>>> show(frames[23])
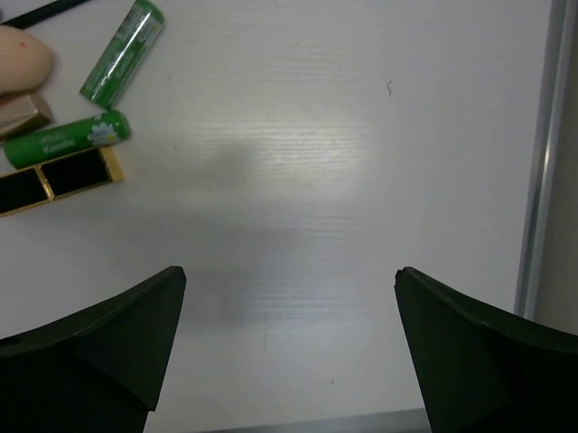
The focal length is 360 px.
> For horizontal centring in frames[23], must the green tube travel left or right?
right
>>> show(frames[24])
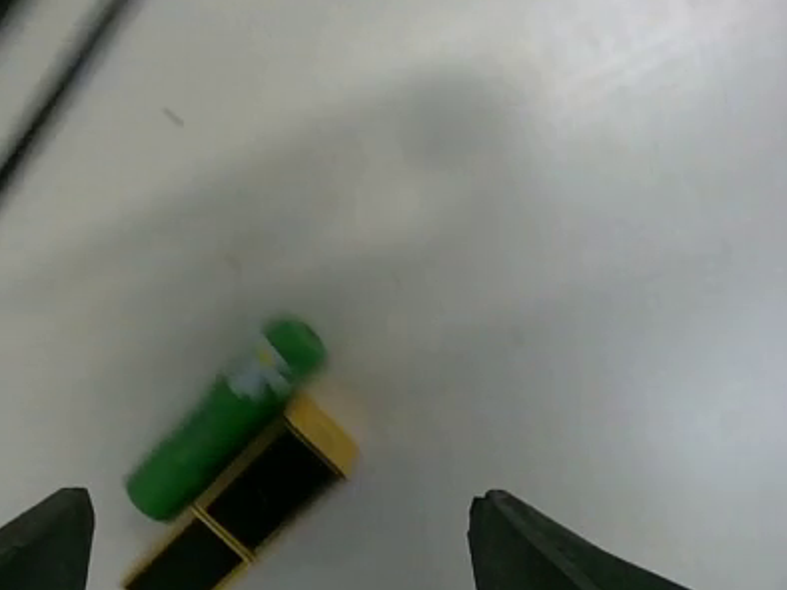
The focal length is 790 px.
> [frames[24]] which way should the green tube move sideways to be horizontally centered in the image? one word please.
right
